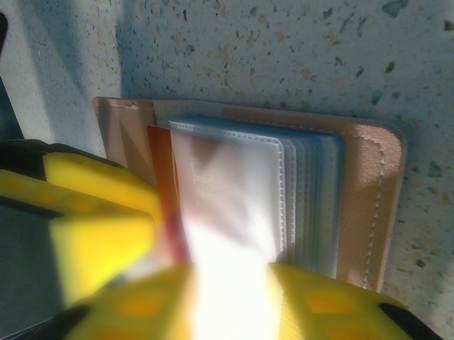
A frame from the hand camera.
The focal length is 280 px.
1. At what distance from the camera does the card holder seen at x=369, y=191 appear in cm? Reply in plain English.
The depth at the card holder seen at x=369, y=191 is 7 centimeters.
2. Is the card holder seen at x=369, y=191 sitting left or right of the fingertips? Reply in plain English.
Compared with the jaws, the card holder seen at x=369, y=191 is off to the right.
